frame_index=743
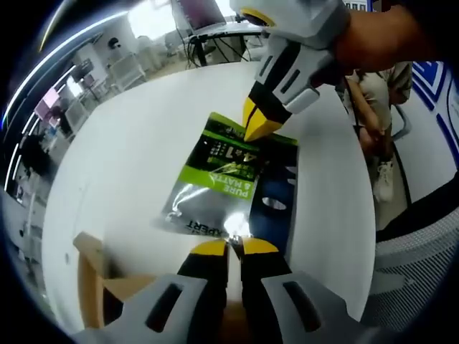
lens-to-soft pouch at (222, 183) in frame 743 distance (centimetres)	15.4
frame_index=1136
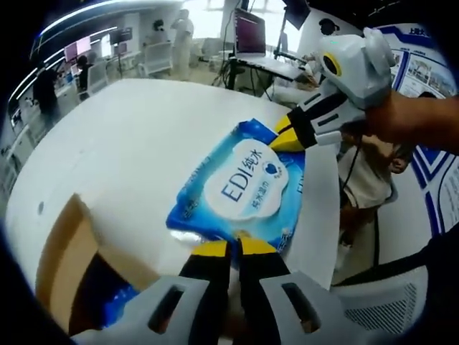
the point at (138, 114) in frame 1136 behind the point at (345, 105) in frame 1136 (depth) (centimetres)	23.0
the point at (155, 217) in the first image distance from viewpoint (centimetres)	17.8
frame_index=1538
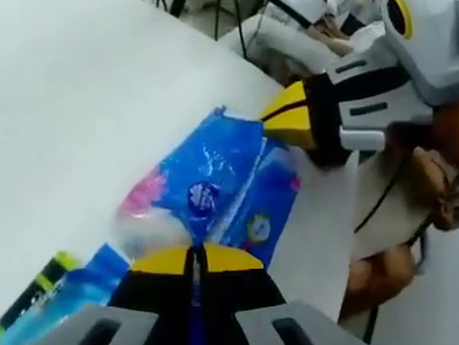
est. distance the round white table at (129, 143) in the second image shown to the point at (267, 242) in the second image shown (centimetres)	33.2
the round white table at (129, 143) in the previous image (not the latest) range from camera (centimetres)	27.6
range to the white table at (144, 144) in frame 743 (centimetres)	26.0
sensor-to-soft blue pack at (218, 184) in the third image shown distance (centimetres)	13.8
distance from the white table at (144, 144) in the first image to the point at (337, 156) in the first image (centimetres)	33.9
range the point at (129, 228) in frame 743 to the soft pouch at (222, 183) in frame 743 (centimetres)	16.5
